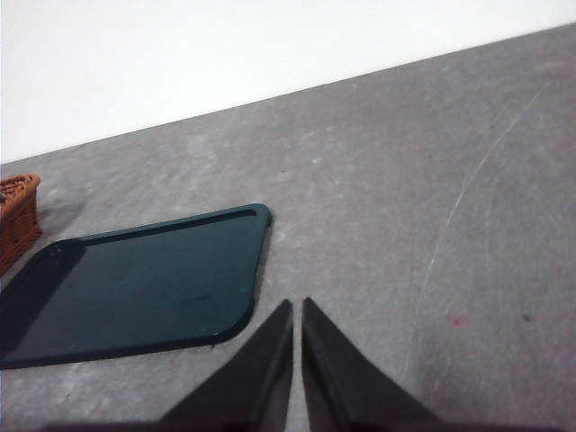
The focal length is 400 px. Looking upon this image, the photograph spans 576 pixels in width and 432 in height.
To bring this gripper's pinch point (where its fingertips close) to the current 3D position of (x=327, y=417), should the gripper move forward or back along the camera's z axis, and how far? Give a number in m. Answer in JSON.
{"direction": "back", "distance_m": 0.042}

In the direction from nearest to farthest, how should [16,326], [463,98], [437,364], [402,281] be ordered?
[437,364] < [402,281] < [16,326] < [463,98]

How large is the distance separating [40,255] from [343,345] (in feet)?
1.473

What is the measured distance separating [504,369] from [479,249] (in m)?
0.095

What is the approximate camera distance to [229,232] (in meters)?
0.384

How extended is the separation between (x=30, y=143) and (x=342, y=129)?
63.4cm

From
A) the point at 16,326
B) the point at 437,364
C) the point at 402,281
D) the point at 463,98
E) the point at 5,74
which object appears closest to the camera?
the point at 437,364

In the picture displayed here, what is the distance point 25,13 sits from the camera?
65.7cm

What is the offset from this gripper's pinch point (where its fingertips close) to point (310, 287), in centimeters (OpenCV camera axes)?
(1.1, 2.4, 17.6)

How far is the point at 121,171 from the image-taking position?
0.607 metres

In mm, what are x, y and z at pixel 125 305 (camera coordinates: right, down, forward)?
(-139, 75, 335)

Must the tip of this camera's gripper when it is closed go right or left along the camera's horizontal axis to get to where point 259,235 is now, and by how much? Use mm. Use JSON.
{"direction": "left", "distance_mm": 33}

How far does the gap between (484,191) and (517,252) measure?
78 mm

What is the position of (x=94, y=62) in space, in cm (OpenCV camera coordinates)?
(-34.1, -26.0, 69.4)

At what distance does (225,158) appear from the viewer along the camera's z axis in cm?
54.1

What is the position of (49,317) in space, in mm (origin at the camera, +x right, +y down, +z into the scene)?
(-211, 88, 351)

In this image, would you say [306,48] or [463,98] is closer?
[463,98]

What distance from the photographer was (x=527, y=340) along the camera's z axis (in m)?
0.221

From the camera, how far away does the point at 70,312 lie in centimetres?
34.9

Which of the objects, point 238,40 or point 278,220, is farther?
point 238,40

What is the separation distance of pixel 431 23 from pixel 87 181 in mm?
573

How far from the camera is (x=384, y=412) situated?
68 mm

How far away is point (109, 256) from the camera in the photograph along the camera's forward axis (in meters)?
0.407

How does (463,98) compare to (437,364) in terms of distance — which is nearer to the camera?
(437,364)

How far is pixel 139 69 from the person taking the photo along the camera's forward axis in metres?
0.696

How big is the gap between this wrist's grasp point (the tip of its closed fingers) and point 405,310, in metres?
0.156

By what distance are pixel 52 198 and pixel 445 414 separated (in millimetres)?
586
